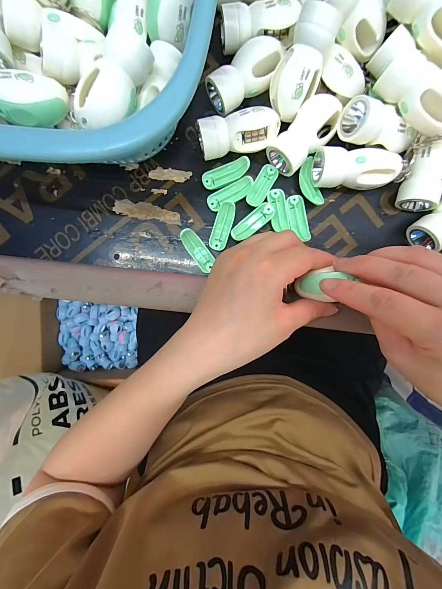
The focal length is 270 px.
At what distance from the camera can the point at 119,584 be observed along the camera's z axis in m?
0.165

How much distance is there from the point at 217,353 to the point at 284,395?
166 mm

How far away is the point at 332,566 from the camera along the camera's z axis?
0.173 metres

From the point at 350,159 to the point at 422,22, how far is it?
100 millimetres

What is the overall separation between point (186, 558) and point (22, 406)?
1.543 feet

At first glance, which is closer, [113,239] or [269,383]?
[113,239]

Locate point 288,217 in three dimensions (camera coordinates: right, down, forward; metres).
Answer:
(0.059, -0.068, 0.233)

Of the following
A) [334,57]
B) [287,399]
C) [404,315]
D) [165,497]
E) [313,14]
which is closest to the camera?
[404,315]

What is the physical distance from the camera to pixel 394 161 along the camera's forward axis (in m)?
0.207

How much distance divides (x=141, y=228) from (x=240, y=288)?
0.117 metres

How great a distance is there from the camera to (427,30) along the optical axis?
0.190 m

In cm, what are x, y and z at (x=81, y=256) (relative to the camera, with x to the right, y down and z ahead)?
(-12.4, -3.4, 23.8)

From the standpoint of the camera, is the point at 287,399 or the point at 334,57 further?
the point at 287,399

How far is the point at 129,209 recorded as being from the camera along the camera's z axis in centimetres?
23.6

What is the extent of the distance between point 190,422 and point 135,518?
0.343 ft

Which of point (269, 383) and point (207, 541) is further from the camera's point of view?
point (269, 383)

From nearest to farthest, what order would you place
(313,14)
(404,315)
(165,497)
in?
(404,315) < (313,14) < (165,497)

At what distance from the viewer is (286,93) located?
7.95 inches

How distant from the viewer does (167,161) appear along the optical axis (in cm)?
23.6

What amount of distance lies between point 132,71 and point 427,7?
206 mm

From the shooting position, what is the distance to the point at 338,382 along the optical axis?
15.46 inches

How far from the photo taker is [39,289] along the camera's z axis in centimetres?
22.9

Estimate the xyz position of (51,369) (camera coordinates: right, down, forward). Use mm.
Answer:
(-516, 227, 812)
